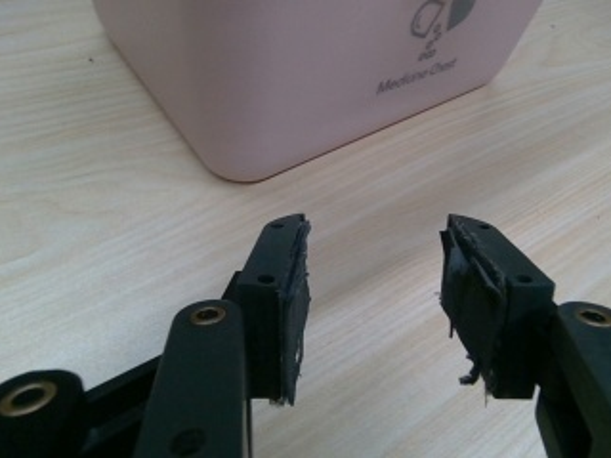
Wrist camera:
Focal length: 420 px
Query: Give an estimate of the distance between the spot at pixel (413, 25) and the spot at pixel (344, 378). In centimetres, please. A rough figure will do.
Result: roughly 14 cm
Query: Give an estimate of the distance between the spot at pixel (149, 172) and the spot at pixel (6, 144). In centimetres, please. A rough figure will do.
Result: roughly 6 cm
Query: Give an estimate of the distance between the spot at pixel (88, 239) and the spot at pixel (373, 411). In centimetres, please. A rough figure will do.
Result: roughly 12 cm
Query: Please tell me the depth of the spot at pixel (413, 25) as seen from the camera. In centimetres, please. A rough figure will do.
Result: roughly 17 cm
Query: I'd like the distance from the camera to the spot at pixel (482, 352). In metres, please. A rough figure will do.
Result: roughly 0.08 m
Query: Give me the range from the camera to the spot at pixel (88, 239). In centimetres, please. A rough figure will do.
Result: roughly 17 cm
